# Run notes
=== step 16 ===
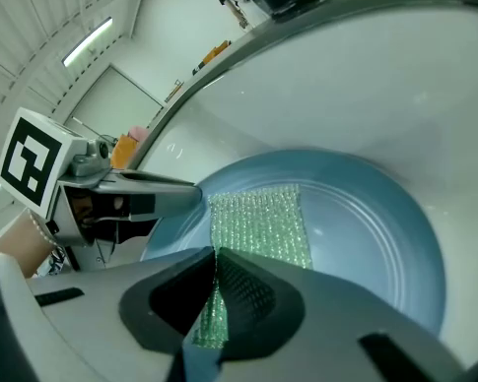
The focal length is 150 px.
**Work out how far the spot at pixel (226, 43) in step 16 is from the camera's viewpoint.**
Approximately 199 cm.

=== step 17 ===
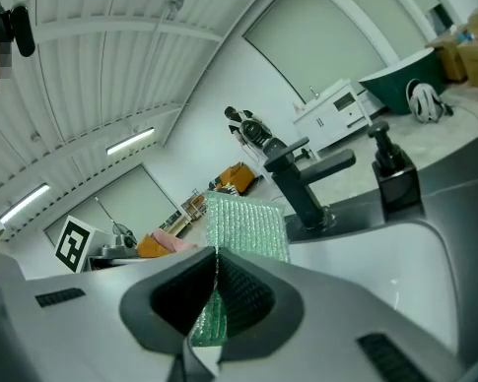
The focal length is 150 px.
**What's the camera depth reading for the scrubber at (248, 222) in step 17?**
Approximately 15 cm.

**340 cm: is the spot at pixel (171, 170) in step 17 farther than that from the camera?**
Yes.

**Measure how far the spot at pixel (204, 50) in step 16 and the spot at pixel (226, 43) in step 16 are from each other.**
Approximately 66 cm.

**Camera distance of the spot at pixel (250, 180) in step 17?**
Approximately 345 cm.

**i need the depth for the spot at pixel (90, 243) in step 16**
Approximately 10 cm.

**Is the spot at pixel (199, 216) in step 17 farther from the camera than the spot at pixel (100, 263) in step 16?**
Yes.

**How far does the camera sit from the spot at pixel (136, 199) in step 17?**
Approximately 365 cm.

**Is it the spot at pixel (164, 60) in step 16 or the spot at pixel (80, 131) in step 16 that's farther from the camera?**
The spot at pixel (164, 60) in step 16.

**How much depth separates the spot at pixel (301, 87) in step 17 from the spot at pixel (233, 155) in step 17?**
Approximately 136 cm.

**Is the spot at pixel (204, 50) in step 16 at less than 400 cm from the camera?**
Yes.

